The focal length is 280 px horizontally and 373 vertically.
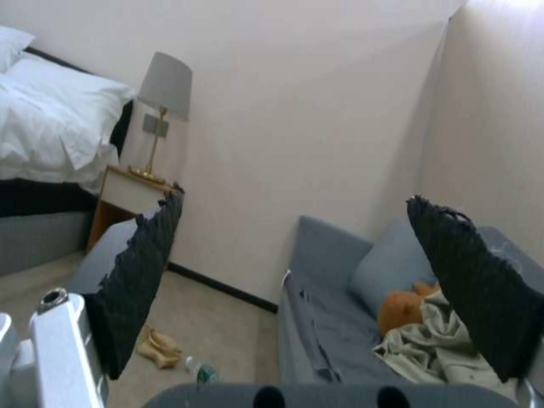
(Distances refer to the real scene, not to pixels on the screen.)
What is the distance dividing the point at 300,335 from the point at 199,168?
135.2 centimetres

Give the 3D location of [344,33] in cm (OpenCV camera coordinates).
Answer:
(53.3, -95.6, 202.8)

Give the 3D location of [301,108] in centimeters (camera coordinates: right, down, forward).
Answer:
(21.3, -53.4, 202.1)

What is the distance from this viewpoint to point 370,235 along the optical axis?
2025 millimetres

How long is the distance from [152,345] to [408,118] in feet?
6.51

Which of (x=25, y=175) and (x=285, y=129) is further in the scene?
(x=285, y=129)

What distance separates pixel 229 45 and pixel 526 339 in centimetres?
216.7

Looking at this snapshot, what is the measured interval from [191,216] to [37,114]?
0.99 meters

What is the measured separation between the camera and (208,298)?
1807 mm

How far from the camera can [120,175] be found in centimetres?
162.8

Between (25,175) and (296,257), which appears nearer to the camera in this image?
(25,175)

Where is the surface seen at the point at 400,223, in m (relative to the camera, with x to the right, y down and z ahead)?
(0.760, 0.081, 1.638)

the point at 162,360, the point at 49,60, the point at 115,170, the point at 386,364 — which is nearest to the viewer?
the point at 386,364

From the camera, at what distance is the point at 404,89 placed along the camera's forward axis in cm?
204.1

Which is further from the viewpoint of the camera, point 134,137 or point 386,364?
point 134,137

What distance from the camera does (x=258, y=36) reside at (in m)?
2.01

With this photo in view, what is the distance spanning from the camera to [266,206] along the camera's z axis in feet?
6.60

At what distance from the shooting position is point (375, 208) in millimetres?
2029

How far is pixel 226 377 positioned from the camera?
3.700 feet

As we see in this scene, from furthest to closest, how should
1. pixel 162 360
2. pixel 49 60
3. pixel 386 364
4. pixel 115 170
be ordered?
pixel 49 60
pixel 115 170
pixel 162 360
pixel 386 364

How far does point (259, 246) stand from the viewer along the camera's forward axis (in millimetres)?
2007

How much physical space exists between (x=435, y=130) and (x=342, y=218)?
792mm

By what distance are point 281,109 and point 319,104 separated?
0.28 metres
